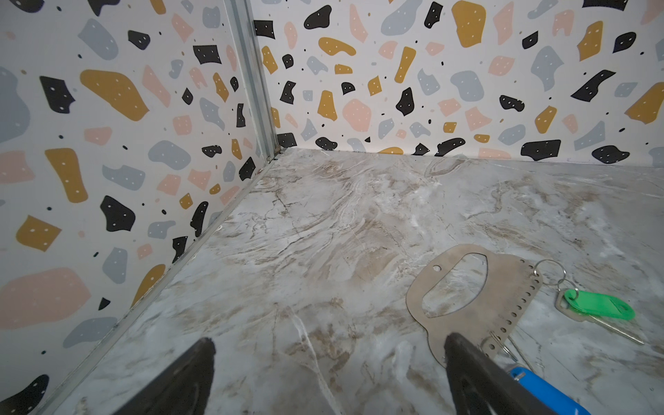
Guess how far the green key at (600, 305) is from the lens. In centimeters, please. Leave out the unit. 20.0
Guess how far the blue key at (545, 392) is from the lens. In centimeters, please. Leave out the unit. 15.9
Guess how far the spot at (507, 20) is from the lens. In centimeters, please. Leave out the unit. 33.7
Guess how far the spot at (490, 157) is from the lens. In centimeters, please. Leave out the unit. 44.8
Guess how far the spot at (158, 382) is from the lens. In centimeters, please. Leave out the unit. 7.0
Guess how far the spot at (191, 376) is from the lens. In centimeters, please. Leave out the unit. 7.8
